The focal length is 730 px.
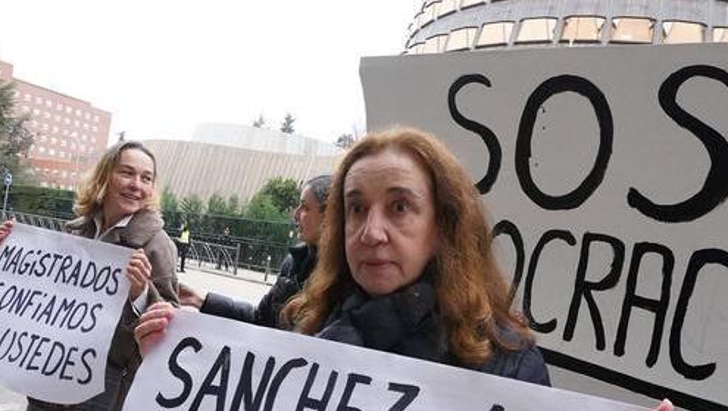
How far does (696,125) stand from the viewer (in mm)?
1612

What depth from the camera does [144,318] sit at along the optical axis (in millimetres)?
1608

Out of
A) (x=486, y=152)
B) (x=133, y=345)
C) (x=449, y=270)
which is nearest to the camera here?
(x=449, y=270)

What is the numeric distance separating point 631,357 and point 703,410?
19 cm

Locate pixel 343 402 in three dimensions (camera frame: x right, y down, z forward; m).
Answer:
(-0.04, 0.37, 1.33)

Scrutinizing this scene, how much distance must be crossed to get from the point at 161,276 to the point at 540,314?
1469 millimetres

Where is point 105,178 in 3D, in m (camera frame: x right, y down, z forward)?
(-1.01, -0.10, 2.88)

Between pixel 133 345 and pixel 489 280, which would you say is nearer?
pixel 489 280

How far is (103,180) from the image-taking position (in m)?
2.89

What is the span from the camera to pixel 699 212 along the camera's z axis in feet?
5.20

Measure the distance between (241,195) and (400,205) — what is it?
46947 millimetres

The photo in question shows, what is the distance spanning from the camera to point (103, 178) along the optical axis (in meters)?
2.89

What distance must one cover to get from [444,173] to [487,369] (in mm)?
426

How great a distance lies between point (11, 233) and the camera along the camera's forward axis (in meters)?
3.12

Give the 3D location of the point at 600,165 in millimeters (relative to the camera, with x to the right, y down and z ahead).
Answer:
(574, -92, 1761)

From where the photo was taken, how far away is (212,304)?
2.62m

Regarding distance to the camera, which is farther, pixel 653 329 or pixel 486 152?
pixel 486 152

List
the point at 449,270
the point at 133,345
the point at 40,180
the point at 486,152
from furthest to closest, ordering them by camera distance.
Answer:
the point at 40,180
the point at 133,345
the point at 486,152
the point at 449,270

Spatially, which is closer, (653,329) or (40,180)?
(653,329)

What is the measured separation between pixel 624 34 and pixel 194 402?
2289 inches

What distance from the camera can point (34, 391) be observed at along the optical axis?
8.46 ft

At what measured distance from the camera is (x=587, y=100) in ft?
5.91

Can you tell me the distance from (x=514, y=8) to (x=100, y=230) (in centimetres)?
6136
